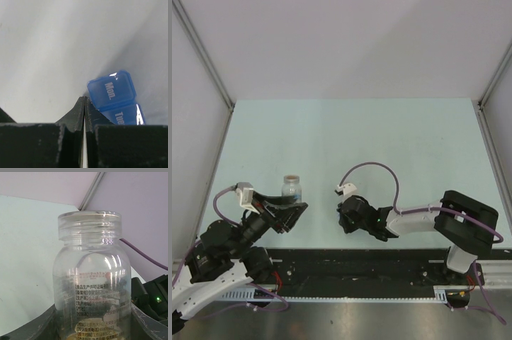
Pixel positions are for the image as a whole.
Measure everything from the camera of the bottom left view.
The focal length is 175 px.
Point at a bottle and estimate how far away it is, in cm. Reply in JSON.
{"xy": [91, 288], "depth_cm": 9.8}
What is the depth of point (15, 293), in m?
0.437
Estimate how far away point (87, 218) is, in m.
0.093
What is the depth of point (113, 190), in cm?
89.9
